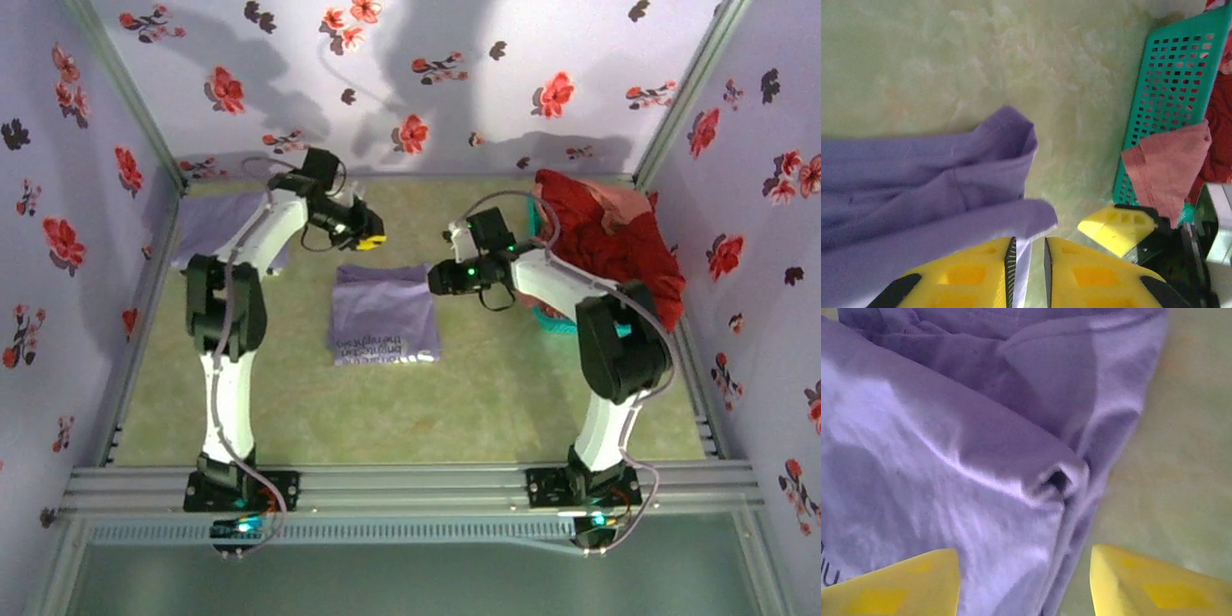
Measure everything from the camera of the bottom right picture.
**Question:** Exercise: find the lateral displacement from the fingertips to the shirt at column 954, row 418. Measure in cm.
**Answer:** 2.8cm to the left.

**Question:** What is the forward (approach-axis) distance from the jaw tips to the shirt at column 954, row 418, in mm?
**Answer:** Approx. 59mm.

